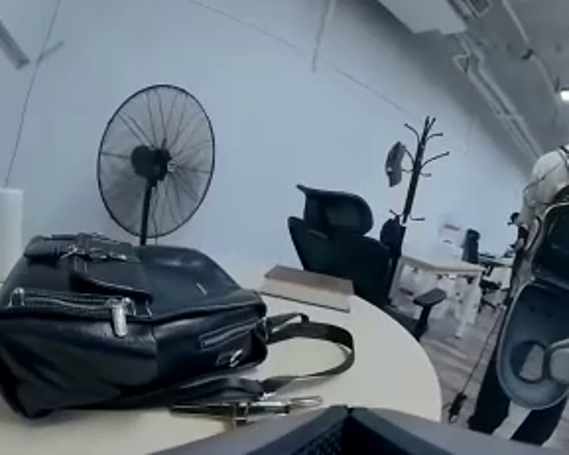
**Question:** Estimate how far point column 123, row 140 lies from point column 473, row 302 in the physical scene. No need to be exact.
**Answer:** 3.2 metres

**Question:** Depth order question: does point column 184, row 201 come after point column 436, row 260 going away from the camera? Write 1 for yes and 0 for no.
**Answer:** 0

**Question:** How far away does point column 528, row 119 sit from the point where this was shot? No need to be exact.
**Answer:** 3.1 metres

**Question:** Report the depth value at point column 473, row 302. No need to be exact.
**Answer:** 2.6 metres

